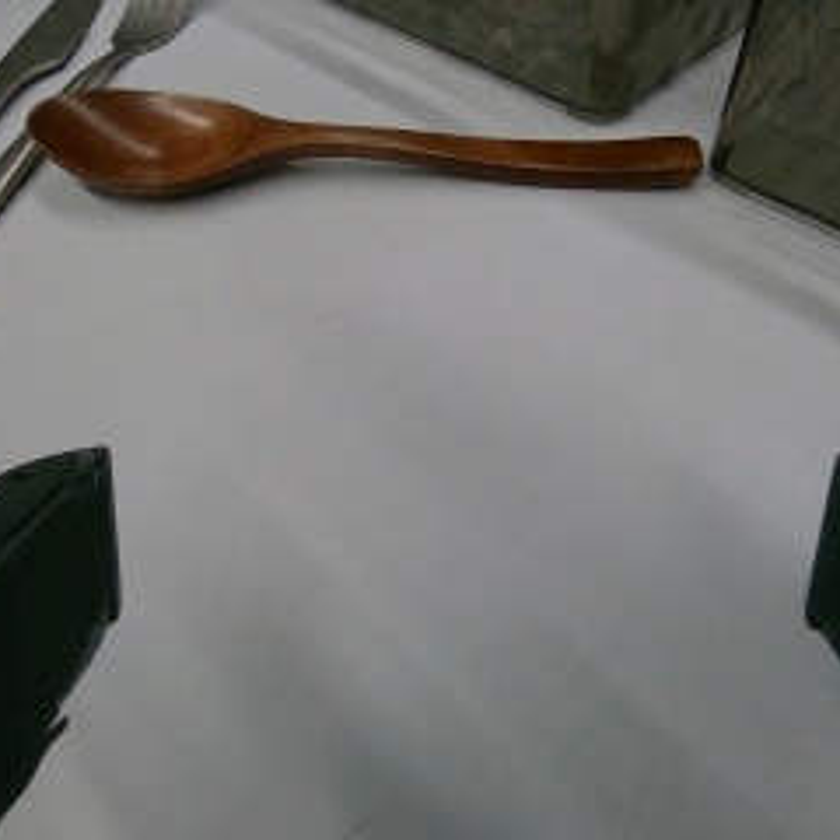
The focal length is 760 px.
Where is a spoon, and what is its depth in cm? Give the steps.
Position in the image: (145, 145)
Opposite edges: (31, 135), (688, 182)
Size in the image = √((688 − 31)² + (182 − 135)²) = 659 px
Real size ≈ 17.6 cm
Depth = focal length × real size ÷ size in the image = 760 × 17.6 ÷ 659 = 20.3 cm
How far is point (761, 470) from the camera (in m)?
0.15
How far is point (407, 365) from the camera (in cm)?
17.0
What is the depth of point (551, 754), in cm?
12.0
